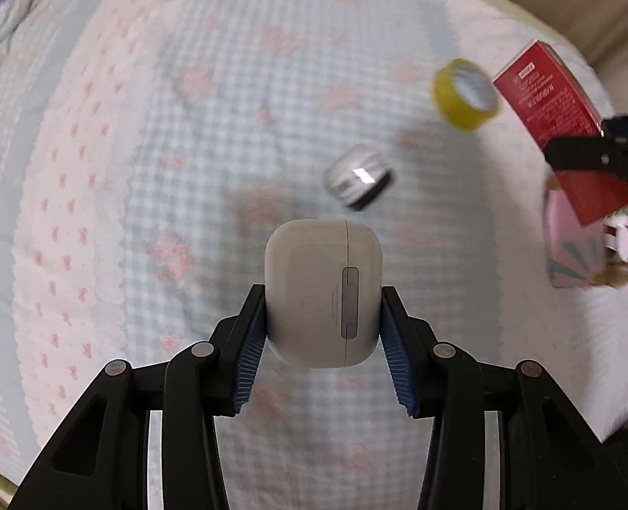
Input: Pick the nearer of the small silver-black cylinder @ (x=359, y=180) and the white earbud case @ (x=323, y=281).
Output: white earbud case
Input: I need to know which of the checked blue-and-pink bedspread @ (x=152, y=163) and the red box @ (x=555, y=104) is farther from the camera.
Output: checked blue-and-pink bedspread
Input: What distance is the spot at (x=147, y=217) from the camera at? (Unit: millimeters) Digits only.
Output: 284
Input: Check whether the distance from the camera to the yellow tape roll @ (x=464, y=95) is below 200 millimetres. (Y/N)
Output: N
Input: Is the spot at (x=498, y=164) nearer the camera than the spot at (x=286, y=266) is? (Y/N)
Output: N
Input: Which is further off, the spot at (x=424, y=9) or the spot at (x=312, y=131)?
Output: spot at (x=424, y=9)
Input: Distance of the spot at (x=336, y=128) from the lens? (Unit: millimeters) Digits only.
Output: 337
